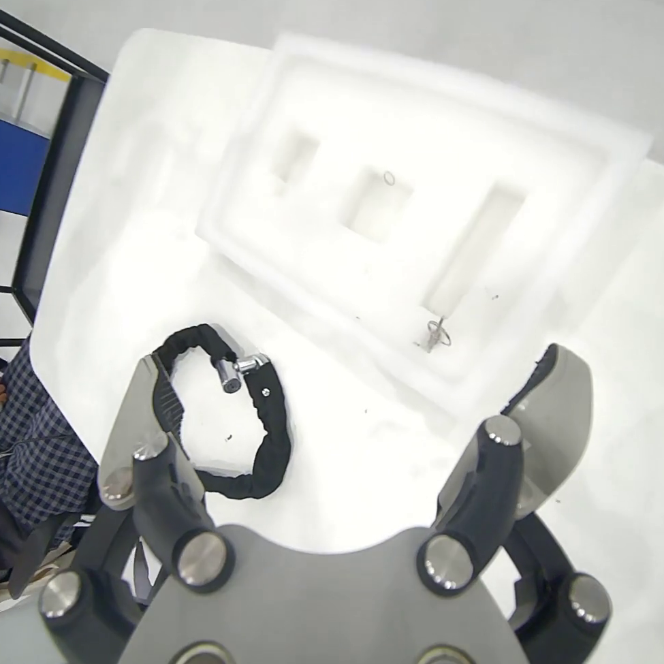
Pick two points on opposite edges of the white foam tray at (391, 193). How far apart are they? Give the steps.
Real size: about 21.1 cm
Opposite edges: (321, 324), (475, 75)
Size in pixels = sqrt((475 - 321)^2 + (324 - 75)^2) = 293 px
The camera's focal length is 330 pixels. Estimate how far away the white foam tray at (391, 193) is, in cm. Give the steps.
Depth = focal length * real size / size in pixels = 330 * 21.1 / 293 = 23.8 cm
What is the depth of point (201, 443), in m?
0.38
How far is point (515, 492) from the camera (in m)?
0.07
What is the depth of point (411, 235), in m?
0.24
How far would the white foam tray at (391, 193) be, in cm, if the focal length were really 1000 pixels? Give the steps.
Depth = focal length * real size / size in pixels = 1000 * 21.1 / 293 = 72.0 cm
